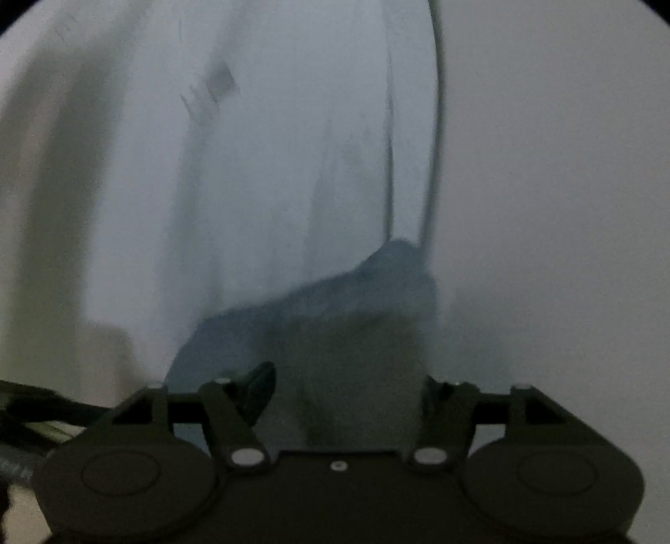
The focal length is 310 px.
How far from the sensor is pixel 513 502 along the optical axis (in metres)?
0.04

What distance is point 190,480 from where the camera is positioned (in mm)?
42

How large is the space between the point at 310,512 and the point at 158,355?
283mm

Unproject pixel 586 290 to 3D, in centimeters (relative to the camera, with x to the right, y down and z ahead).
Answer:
(14.1, -0.1, 13.9)

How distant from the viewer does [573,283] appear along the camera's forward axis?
5.70 inches

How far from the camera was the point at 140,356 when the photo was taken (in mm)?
265

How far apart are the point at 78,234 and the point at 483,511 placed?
37.2 cm

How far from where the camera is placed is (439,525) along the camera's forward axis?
36 mm

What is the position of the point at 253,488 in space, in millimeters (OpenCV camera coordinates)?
(-15, 34, 44)

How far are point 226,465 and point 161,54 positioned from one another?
0.32m

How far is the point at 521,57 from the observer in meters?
0.14

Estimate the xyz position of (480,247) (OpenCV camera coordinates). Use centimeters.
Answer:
(8.6, -2.7, 17.9)

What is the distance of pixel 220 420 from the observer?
6.8 cm

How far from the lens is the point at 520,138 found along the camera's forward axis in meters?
0.16

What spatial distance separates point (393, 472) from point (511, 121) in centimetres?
20.8

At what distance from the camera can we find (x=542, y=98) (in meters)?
0.14

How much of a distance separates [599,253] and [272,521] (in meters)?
0.19

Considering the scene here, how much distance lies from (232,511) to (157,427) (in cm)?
3.2
